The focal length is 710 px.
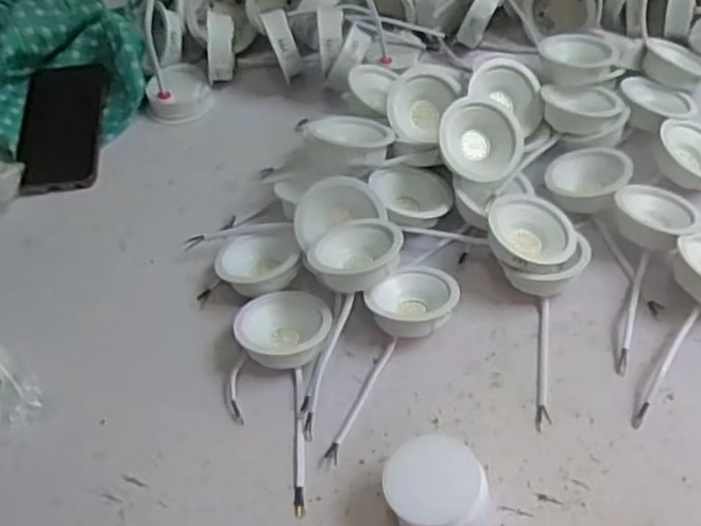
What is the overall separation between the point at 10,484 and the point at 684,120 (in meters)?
0.611

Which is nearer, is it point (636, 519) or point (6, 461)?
point (636, 519)

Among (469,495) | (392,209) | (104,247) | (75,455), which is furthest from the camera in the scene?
(104,247)

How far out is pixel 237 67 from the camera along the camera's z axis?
0.780m

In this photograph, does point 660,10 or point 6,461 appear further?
point 660,10

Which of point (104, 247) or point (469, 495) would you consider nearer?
point (469, 495)

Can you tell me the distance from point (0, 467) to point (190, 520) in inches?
5.97

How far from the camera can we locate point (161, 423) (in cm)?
54.4

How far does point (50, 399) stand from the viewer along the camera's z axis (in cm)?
56.4

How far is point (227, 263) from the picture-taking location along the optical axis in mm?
599

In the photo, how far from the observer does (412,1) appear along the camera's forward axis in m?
0.736

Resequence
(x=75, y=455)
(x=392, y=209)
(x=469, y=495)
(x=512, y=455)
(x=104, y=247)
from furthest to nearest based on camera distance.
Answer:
(x=104, y=247)
(x=392, y=209)
(x=75, y=455)
(x=512, y=455)
(x=469, y=495)

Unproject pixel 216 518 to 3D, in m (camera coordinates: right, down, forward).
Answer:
(-0.091, 0.177, 0.487)

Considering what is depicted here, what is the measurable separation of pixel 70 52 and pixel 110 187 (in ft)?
0.622

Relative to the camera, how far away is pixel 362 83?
685 mm

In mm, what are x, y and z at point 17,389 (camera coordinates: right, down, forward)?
(-248, 97, 559)

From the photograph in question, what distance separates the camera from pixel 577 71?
0.633 metres

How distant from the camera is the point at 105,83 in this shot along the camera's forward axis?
2.576 feet

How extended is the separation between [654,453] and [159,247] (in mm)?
449

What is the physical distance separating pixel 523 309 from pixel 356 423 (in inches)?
6.36

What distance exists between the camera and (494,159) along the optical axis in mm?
592

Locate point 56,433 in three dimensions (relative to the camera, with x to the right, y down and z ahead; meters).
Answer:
(-0.216, 0.128, 0.546)

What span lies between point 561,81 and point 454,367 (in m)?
0.290
